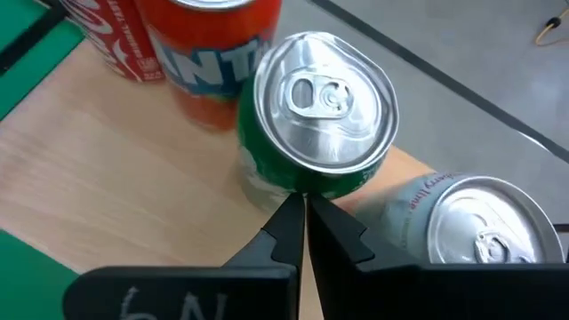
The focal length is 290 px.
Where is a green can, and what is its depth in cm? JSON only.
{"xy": [316, 120], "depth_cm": 10.4}
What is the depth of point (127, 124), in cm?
21.0
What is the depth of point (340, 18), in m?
1.510
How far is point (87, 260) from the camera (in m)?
0.185
